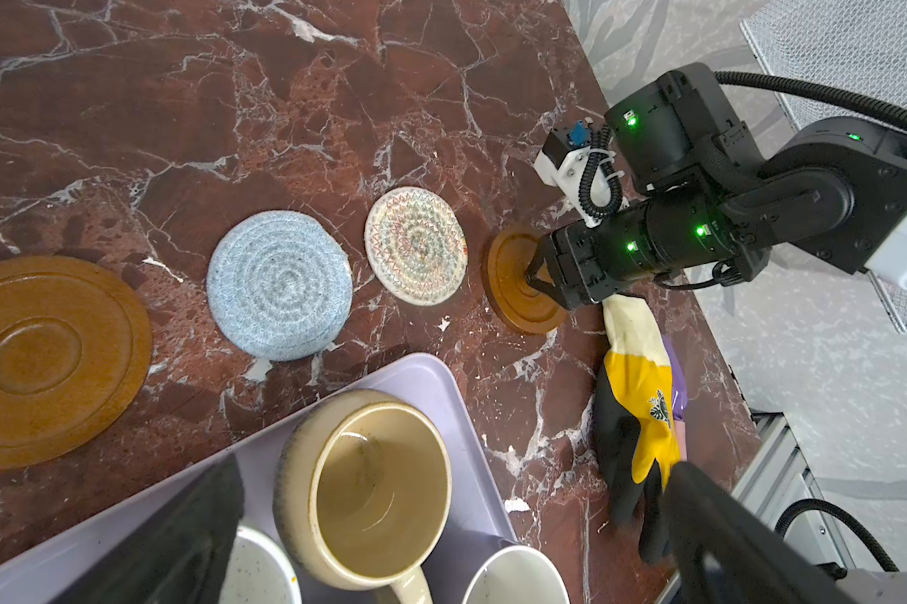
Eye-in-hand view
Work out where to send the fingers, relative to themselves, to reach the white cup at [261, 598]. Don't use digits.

nine centimetres to the left, fifteen centimetres down and six centimetres forward

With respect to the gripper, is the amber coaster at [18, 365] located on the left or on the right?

left

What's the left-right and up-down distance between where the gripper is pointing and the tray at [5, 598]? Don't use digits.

twenty-two centimetres to the left and sixteen centimetres down

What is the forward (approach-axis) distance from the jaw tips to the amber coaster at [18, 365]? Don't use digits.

thirteen centimetres

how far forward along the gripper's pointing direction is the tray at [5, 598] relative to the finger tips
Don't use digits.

six centimetres

